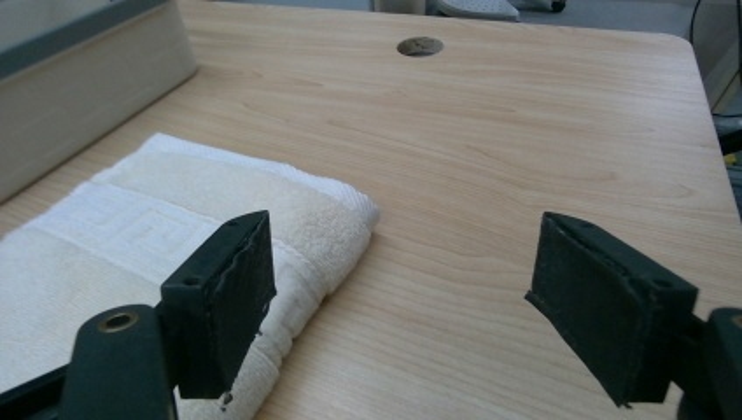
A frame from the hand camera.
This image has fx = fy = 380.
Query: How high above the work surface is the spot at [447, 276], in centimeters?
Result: It's 0.0 centimeters up.
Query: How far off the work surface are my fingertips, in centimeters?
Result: I'd estimate 8.5 centimeters.
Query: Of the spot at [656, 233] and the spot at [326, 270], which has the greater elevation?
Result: It's the spot at [326, 270].
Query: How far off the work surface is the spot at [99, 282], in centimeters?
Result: It's 3.9 centimeters up.
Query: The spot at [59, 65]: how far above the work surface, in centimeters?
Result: It's 6.5 centimeters up.
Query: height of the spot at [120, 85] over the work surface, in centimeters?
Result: It's 3.1 centimeters up.
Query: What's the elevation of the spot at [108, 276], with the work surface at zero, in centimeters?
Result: Its height is 3.8 centimeters.
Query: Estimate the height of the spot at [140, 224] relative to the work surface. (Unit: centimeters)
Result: Its height is 3.7 centimeters.
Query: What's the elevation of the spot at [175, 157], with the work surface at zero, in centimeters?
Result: Its height is 3.7 centimeters.
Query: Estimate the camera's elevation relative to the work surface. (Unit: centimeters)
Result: It's 17.2 centimeters up.
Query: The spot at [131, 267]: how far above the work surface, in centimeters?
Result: Its height is 3.7 centimeters.
